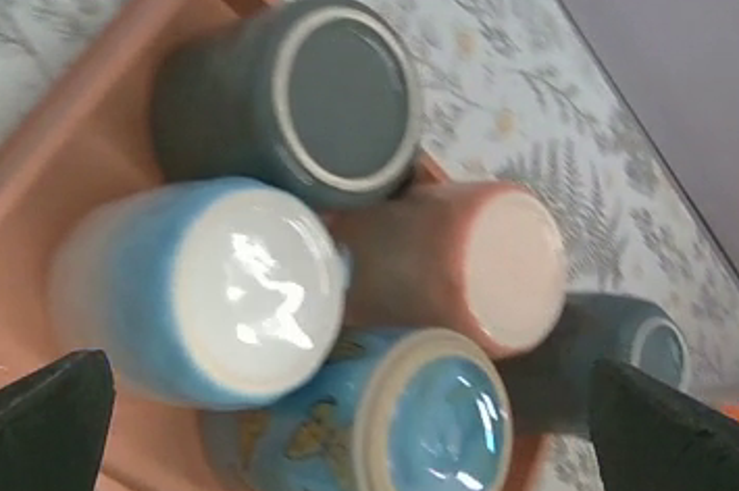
If the gripper drifted off the pink mug @ column 461, row 256 and ended up over the dark grey mug @ column 298, row 100, which way did it drift, left or right? Left.
Suppose the dark grey mug @ column 298, row 100 is to be moved into the pink mug @ column 461, row 256's column of the photo. Is the needed shift toward the left? No.
